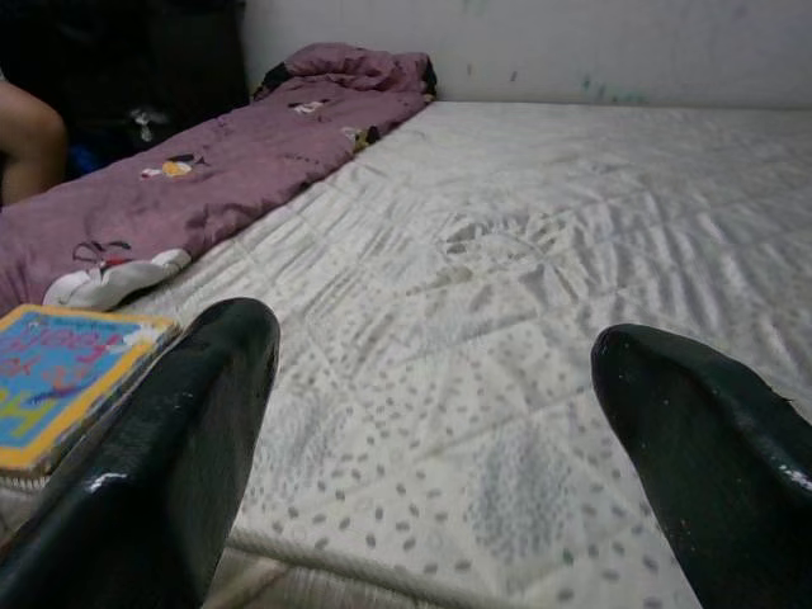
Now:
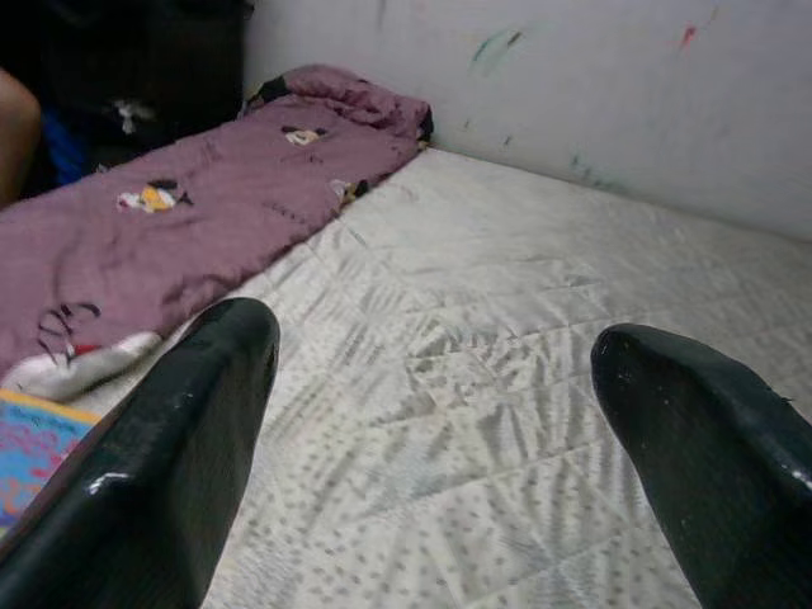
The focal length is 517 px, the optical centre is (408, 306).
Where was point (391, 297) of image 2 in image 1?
[414, 204]
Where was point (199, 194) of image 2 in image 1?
[216, 158]
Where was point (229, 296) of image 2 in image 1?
[252, 226]
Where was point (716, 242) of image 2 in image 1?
[752, 124]
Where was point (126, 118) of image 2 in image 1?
[143, 126]
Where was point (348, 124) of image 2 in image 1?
[352, 92]
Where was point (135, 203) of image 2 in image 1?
[156, 173]
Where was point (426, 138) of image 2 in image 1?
[432, 91]
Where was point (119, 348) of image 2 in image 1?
[151, 262]
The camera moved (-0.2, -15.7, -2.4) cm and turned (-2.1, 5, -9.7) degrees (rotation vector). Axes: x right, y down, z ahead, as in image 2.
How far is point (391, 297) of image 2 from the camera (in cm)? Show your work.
In image 1: (414, 204)
Lens distortion: small
With the camera's turn undone = (414, 204) rotated by (2.1, -5, 9.7) degrees = (388, 183)
Shift in y = 183 - 297 = -114 px
Pixels from centre = 183 - 306 = -123 px
Depth = (focal length * move down - pixels from centre * move ahead) / shift = (517 * (-15.7) - (-123) * (-2.4)) / (-114) = (-8116.9 - 295.2) / (-114) = -8412.1 / (-114) = 73.8 cm
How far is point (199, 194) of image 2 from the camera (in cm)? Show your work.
In image 1: (216, 158)
Lens distortion: small
With the camera's turn undone = (216, 158) rotated by (2.1, -5, 9.7) degrees = (191, 96)
Shift in y = 96 - 194 = -98 px
Pixels from centre = 96 - 306 = -210 px
Depth = (focal length * move down - pixels from centre * move ahead) / shift = (517 * (-15.7) - (-210) * (-2.4)) / (-98) = (-8116.9 - 504) / (-98) = -8620.9 / (-98) = 88.0 cm
